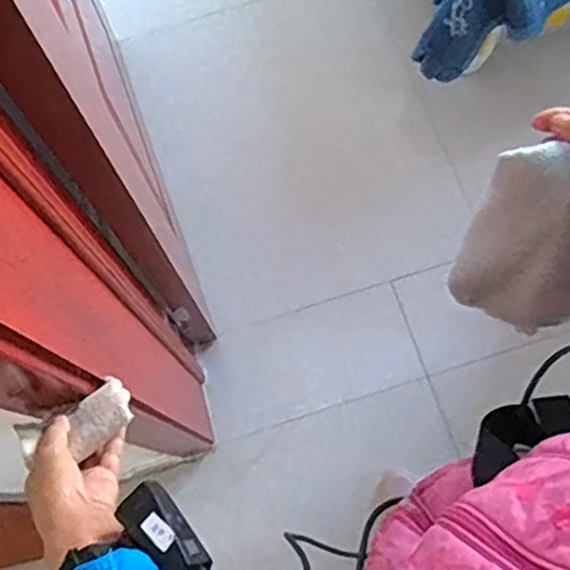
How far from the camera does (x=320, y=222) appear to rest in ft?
5.484

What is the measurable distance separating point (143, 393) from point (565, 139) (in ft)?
1.768

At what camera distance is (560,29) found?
1.495 metres

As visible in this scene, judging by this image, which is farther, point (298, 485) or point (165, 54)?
point (165, 54)

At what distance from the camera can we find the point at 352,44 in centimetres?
164.9

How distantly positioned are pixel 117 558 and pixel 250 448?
947mm

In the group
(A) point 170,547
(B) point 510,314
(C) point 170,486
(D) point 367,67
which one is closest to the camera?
(A) point 170,547

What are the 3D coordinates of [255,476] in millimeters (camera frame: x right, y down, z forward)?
(-57, 370, 1342)

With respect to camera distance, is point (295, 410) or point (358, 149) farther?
point (358, 149)

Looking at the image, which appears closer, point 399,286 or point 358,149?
point 399,286

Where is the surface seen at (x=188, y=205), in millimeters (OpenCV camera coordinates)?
(-233, -192, 1652)

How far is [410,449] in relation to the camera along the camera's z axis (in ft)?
4.455

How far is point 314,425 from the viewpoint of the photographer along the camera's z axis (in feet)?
4.551

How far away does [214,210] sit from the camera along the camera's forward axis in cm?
165.9

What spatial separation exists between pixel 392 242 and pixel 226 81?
1.875 ft

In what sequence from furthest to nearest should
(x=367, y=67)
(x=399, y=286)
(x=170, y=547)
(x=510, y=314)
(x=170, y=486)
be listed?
(x=367, y=67)
(x=399, y=286)
(x=170, y=486)
(x=510, y=314)
(x=170, y=547)

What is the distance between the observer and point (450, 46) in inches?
54.89

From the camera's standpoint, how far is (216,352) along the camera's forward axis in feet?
4.658

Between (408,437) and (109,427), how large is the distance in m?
0.914

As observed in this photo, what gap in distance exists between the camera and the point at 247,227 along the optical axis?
5.451ft

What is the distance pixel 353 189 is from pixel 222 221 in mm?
325

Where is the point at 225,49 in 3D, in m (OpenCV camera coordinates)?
(-0.148, -0.582, 1.677)

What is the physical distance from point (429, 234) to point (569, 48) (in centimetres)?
52.7
